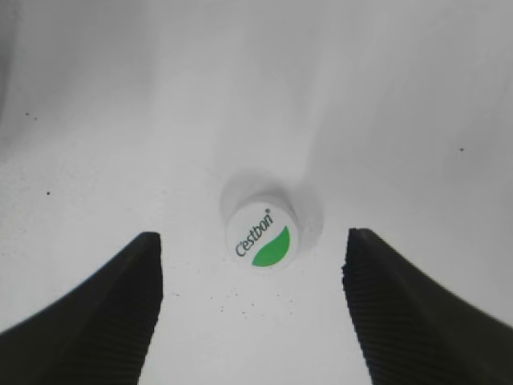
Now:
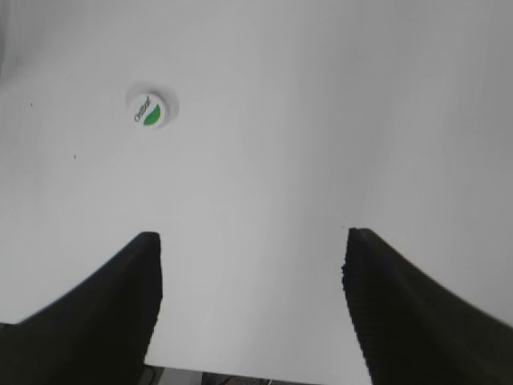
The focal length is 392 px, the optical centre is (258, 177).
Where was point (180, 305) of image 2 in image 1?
out of view
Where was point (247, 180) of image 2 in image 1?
out of view
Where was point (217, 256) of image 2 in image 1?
out of view
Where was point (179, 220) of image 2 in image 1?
out of view
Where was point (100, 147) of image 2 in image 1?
hidden
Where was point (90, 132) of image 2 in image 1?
hidden
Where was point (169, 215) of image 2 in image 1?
out of view
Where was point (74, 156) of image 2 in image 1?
hidden
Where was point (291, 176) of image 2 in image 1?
out of view
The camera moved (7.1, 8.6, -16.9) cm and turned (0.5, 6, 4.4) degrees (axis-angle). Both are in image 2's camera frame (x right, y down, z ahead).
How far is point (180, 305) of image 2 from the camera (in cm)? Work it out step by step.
Same point in image 1: out of view, so can't triangulate
Depth ~ 35.7 cm
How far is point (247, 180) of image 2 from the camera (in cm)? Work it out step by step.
Same point in image 1: out of view, so can't triangulate
Depth ~ 33.9 cm
